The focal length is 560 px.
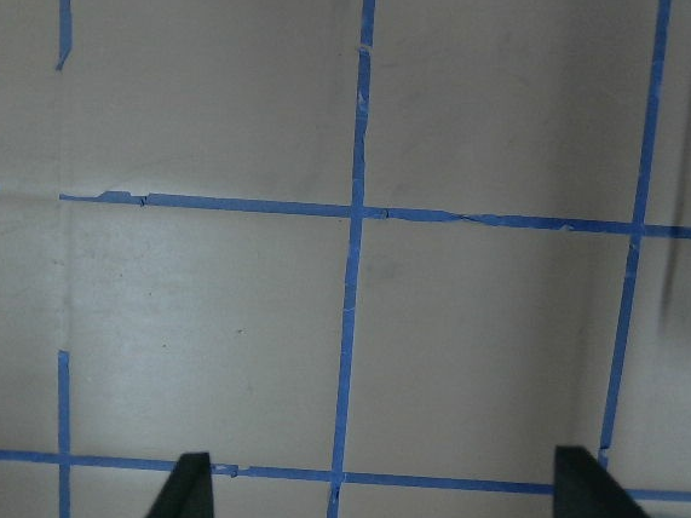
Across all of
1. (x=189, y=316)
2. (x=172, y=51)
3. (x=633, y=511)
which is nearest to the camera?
(x=633, y=511)

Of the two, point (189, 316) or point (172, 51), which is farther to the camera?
point (189, 316)

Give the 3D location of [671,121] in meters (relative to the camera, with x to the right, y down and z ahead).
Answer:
(0.268, -0.113, 0.466)

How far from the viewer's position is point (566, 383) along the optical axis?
0.497 meters

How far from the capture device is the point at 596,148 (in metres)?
0.468

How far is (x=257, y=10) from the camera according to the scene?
45.0cm

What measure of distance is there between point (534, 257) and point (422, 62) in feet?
0.614

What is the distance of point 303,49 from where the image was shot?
45.4 centimetres

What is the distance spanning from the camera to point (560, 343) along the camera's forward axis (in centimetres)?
49.2

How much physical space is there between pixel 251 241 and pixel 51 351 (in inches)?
7.94

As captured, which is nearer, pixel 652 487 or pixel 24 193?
pixel 24 193

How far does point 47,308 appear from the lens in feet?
1.584

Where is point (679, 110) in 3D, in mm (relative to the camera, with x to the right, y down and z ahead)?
(274, -122, 465)

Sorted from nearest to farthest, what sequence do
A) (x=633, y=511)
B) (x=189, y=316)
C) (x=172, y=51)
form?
(x=633, y=511) < (x=172, y=51) < (x=189, y=316)

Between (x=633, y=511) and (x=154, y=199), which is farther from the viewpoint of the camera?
(x=154, y=199)

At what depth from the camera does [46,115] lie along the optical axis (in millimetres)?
459

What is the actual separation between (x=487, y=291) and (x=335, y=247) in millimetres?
135

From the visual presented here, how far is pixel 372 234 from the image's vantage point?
477mm

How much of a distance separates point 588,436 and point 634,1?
1.209ft

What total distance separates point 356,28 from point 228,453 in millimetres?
381

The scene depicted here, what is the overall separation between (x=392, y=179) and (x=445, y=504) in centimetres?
29.6

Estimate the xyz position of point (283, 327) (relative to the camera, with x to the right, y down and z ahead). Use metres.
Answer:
(-0.054, 0.059, 0.487)

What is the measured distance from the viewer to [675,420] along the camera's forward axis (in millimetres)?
503
